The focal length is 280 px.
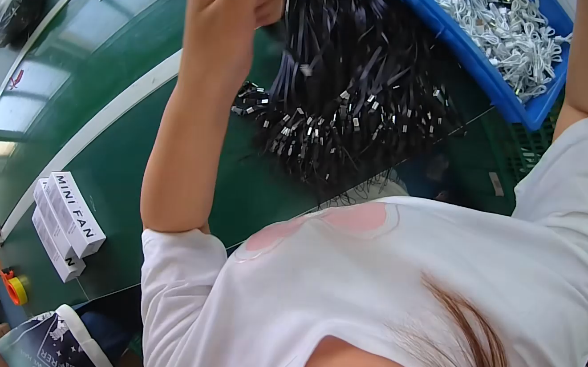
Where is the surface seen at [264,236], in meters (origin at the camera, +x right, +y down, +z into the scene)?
(-0.029, 0.053, 0.269)

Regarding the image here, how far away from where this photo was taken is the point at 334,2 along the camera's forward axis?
0.34 m

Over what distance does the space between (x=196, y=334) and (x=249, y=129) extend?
0.973 ft

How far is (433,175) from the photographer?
1.06 meters

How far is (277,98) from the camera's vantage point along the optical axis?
386 mm

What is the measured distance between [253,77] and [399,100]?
22.1 cm

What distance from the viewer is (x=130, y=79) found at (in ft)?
1.43

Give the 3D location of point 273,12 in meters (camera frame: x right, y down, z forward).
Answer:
(-0.018, -0.120, 0.168)

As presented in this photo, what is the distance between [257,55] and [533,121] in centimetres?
44.8

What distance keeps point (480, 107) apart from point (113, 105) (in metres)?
0.67

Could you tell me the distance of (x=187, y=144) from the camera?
204mm

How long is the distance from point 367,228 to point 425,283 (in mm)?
70

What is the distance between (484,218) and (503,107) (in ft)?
0.84

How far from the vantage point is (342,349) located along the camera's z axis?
17.4 cm

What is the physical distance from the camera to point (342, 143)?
349mm

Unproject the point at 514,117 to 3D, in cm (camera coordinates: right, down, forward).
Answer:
(33.8, -8.9, 31.2)

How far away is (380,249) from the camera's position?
8.13 inches

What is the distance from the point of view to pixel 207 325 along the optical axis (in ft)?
0.69
